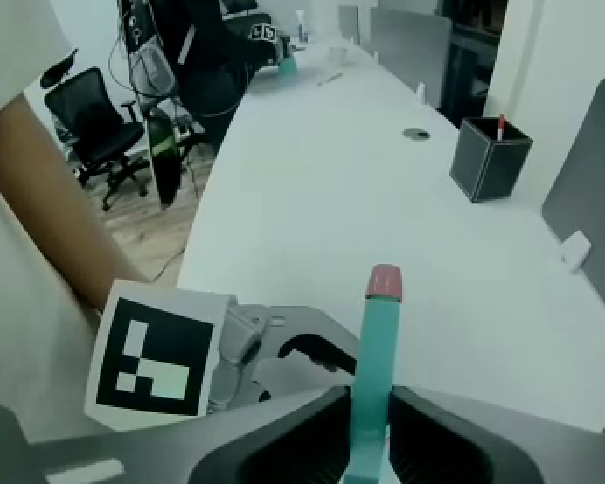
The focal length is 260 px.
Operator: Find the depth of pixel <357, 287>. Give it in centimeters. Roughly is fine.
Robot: About 31 centimeters.
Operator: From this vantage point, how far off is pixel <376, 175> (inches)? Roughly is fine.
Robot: Its depth is about 18 inches.
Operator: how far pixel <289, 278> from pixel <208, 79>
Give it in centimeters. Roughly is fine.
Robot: approx 89 centimeters
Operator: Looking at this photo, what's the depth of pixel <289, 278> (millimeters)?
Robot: Its depth is about 344 millimeters.
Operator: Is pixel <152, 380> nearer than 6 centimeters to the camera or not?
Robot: No.
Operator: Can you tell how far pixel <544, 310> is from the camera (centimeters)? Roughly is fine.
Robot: Somewhere near 23 centimeters.
